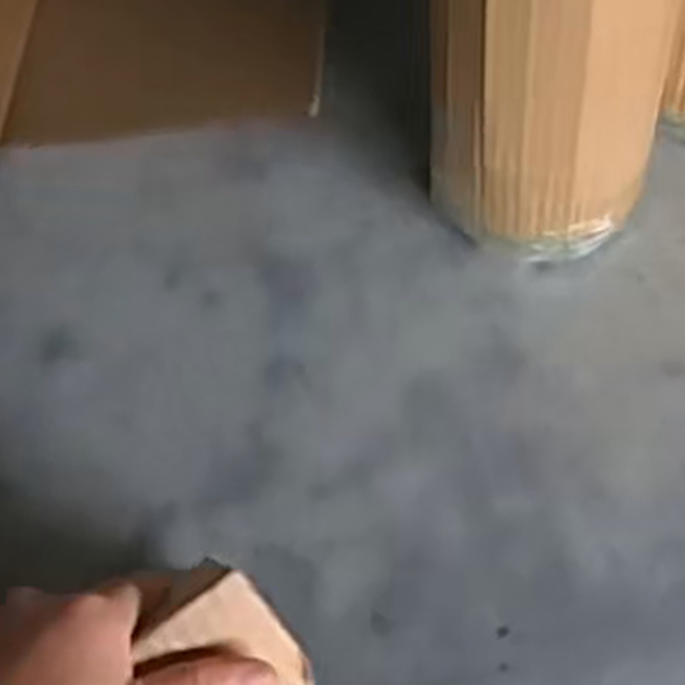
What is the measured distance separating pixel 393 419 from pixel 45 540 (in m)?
0.18

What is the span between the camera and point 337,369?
671 mm

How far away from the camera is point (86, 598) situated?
0.41 m

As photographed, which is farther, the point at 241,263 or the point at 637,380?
the point at 241,263

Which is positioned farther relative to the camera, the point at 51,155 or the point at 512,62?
the point at 51,155

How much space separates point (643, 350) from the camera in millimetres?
651

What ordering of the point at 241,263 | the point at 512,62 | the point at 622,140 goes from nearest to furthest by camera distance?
1. the point at 512,62
2. the point at 622,140
3. the point at 241,263

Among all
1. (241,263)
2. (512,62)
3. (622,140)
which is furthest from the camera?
(241,263)

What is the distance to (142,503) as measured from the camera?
64.6 cm

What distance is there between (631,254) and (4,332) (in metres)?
0.34

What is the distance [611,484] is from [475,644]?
0.10m

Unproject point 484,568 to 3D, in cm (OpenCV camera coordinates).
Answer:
(6.9, 10.8, 60.7)

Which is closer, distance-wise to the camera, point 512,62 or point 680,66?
point 512,62

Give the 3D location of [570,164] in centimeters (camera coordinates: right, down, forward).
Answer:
(11.0, -8.6, 59.9)

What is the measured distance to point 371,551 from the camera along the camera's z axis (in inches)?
24.56

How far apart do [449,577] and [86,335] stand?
240 millimetres

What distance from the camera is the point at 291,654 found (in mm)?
444

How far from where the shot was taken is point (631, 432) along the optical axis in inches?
24.76

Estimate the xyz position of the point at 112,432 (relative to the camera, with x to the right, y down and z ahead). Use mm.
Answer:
(-117, 46, 667)

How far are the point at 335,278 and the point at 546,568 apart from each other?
0.20 m

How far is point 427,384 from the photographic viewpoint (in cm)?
65.7

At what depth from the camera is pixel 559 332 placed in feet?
2.17

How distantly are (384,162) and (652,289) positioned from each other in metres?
0.17
